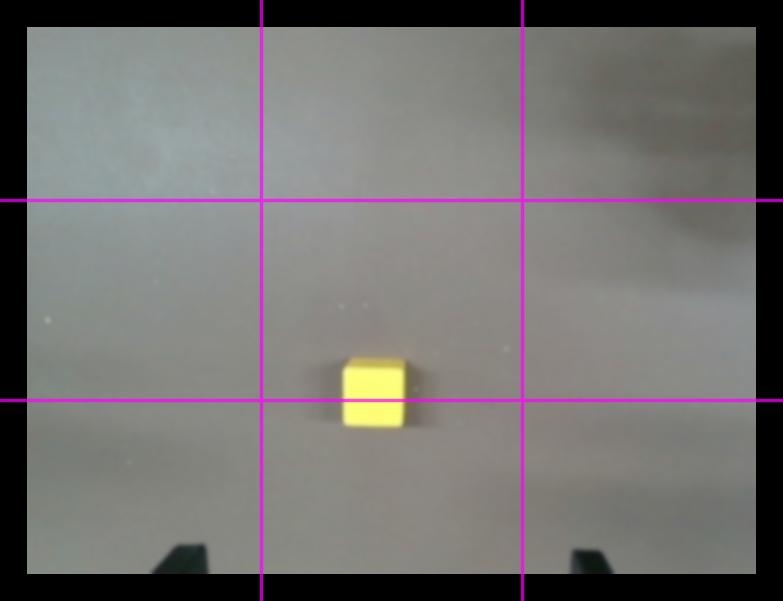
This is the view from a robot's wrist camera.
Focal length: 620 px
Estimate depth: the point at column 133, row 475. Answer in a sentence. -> The depth of the point at column 133, row 475 is 58.3 cm.
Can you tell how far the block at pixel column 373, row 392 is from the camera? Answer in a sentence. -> The camera is separated from the block at pixel column 373, row 392 by 50.7 cm.
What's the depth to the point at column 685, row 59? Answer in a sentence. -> The camera is separated from the point at column 685, row 59 by 51.3 cm.
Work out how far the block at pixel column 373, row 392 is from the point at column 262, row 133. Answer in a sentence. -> The estimated distance from the point at column 262, row 133 to the block at pixel column 373, row 392 is 24.3 cm.
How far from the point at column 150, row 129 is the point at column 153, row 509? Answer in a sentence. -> The point at column 153, row 509 and the point at column 150, row 129 are 34.5 cm apart.
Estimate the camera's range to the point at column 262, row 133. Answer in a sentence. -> From where the picture was taken, the point at column 262, row 133 is about 54.8 cm away.
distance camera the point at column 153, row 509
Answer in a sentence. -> The scene depth at the point at column 153, row 509 is 58.5 cm.
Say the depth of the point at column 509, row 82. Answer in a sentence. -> The range from the camera to the point at column 509, row 82 is 52.7 cm.
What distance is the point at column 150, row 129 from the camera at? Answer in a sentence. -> The estimated depth of the point at column 150, row 129 from the camera is 55.5 cm.
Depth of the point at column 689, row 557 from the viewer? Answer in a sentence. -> The scene depth at the point at column 689, row 557 is 54.6 cm.
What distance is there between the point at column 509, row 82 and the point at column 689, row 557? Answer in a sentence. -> The estimated distance from the point at column 689, row 557 to the point at column 509, row 82 is 46.3 cm.
